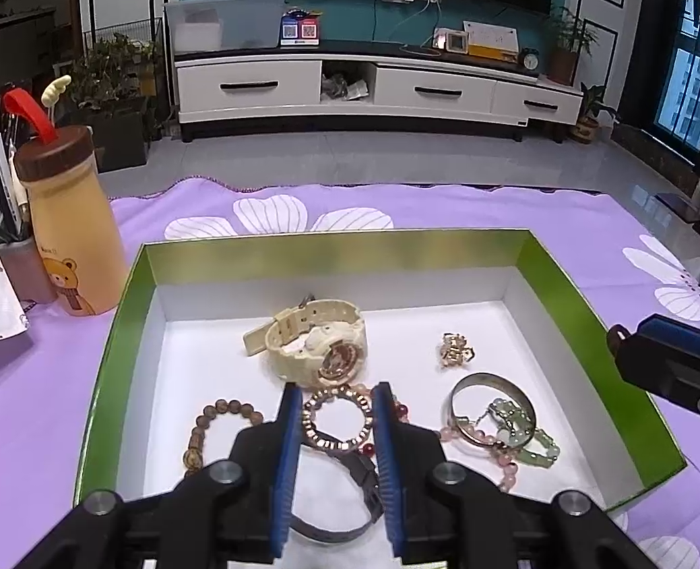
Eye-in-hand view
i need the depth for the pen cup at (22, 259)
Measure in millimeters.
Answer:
253
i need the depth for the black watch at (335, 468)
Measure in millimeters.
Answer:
214
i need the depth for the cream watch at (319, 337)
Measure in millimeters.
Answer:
236
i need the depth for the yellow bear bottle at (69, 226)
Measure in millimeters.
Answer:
241
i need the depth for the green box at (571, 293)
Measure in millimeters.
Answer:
244
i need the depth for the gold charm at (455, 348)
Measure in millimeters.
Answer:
271
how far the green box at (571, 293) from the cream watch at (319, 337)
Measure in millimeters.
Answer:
165
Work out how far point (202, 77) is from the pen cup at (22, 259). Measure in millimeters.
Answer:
1485
